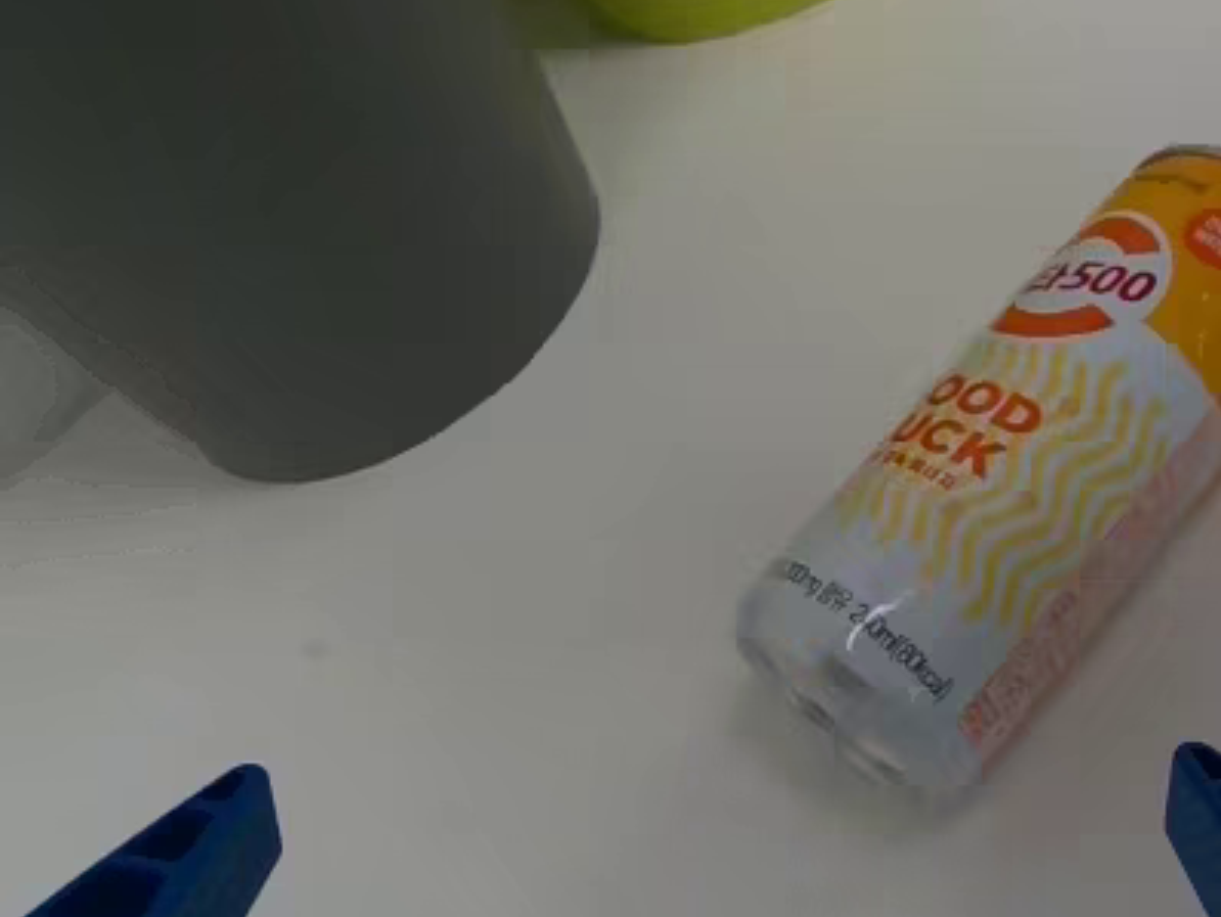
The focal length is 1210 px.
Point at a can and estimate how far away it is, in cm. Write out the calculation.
Pixel: (1053, 470)
Endpoints: (950, 365), (1163, 550)
Apparent span = sqrt((1163 - 950)**2 + (550 - 365)**2) = 282 px
True span ~ 5.4 cm
Distance from the camera = focal length * true span / apparent span = 1210 * 5.4 / 282 = 23.2 cm
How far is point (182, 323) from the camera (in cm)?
30.8
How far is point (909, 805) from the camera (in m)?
0.232
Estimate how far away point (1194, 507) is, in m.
0.251
